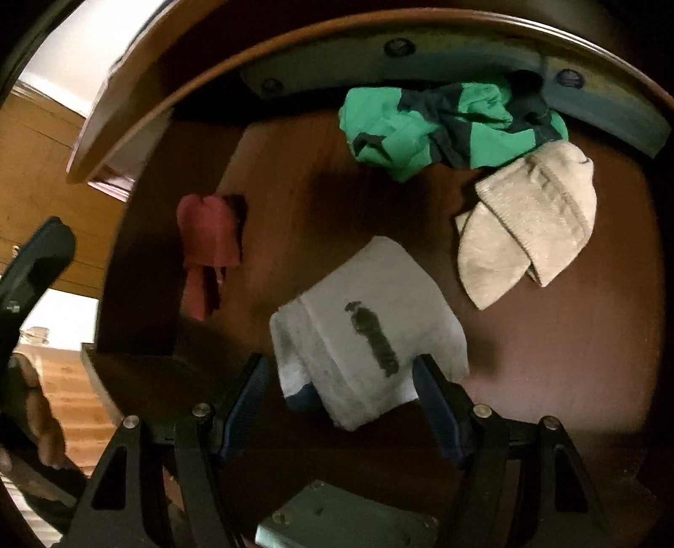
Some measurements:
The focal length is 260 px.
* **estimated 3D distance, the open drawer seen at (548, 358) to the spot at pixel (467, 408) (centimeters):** 9
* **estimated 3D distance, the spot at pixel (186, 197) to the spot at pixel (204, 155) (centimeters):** 5
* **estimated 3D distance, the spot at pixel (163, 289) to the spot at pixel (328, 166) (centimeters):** 18
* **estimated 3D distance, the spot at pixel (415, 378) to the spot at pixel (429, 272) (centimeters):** 7
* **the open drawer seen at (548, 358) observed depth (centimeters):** 11
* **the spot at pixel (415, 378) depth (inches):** 4
